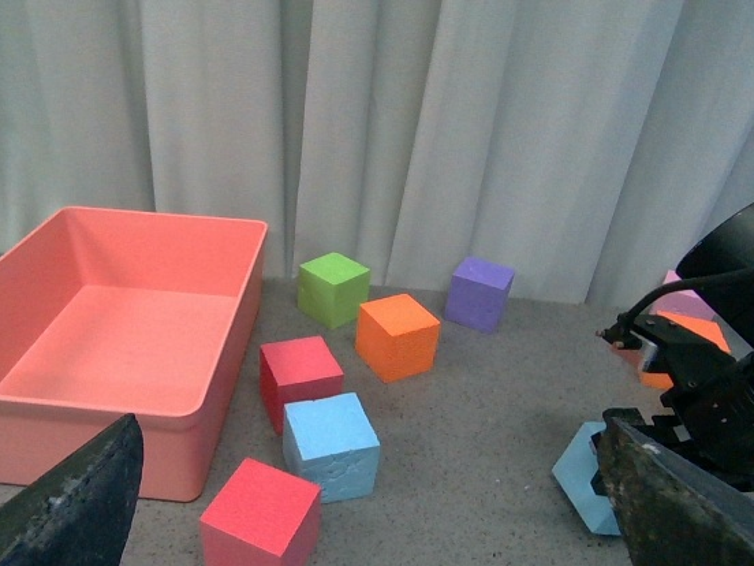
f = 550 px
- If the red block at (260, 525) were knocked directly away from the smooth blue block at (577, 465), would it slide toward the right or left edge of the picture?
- left
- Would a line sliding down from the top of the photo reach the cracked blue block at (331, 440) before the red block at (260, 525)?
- yes
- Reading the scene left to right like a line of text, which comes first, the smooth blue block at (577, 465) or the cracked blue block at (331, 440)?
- the cracked blue block
